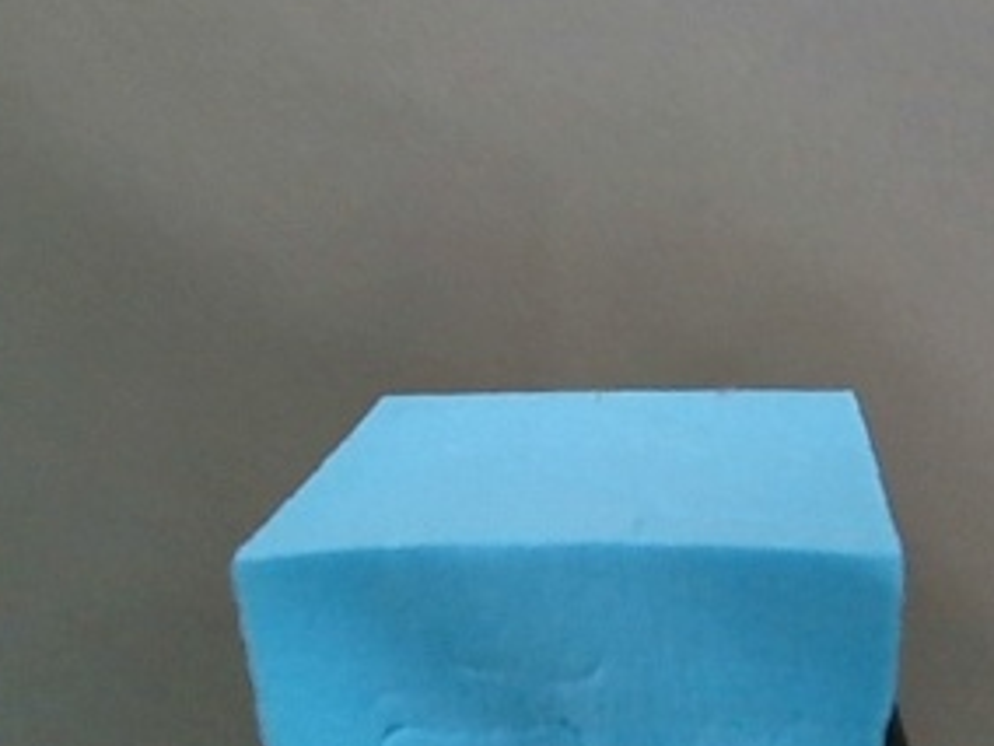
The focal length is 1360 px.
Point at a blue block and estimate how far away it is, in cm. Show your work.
Pixel: (579, 639)
Edges: (264, 735), (880, 735)
Size in pixels = 880 - 264 = 616 px
True size ≈ 5.8 cm
Distance = focal length · true size / size in pixels = 1360 · 5.8 / 616 = 12.8 cm
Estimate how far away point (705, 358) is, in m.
0.240
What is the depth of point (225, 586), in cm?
24.9
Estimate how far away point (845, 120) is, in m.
0.232
